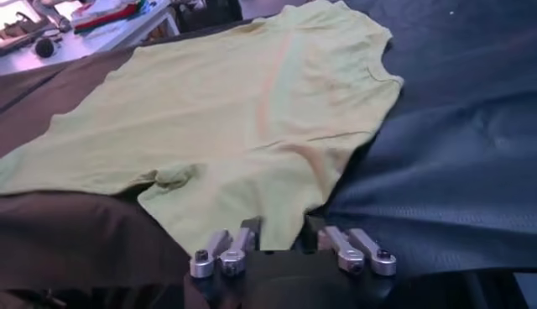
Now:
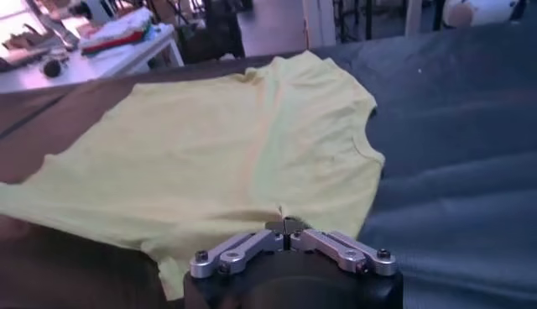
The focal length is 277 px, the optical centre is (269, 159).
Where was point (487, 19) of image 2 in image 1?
out of view
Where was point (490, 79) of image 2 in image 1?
out of view
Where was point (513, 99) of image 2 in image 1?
out of view
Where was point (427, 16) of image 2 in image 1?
out of view
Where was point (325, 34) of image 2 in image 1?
out of view
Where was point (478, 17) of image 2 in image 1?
out of view
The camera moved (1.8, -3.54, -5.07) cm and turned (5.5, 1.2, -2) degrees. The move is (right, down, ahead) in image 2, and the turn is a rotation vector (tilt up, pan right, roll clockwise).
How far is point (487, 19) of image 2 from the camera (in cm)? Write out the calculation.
Same point in image 1: out of view, so can't triangulate
Depth by eye ~ 216.8 cm
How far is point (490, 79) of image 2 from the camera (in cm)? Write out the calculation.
Same point in image 1: out of view, so can't triangulate
Depth by eye ~ 43.2 cm
